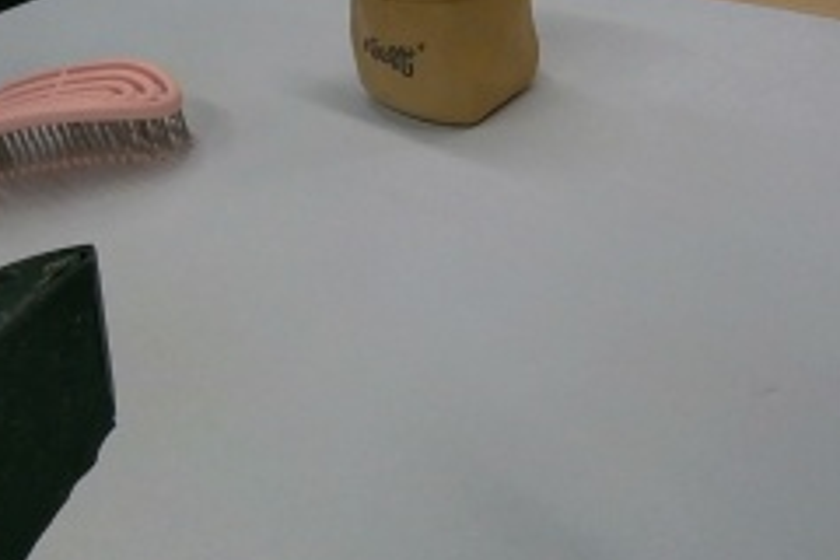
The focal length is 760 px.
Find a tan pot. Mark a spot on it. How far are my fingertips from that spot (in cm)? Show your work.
Where the fingertips would meet: at (468, 264), depth ≈ 11.2 cm
Tan pot: at (439, 12), depth ≈ 29.8 cm
Ahead = object depth − fingertip depth = 29.8 − 11.2 = 18.6 cm
Right of the fingertips ≈ 0.3 cm
Down from the fingertips ≈ -8.8 cm
Total distance = √(ahead² + right² + down²) = √(18.6² + 0.3² + (-8.8)²) = 20.6 cm
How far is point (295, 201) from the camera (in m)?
0.305
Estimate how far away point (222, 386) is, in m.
0.231
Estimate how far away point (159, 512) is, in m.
0.198
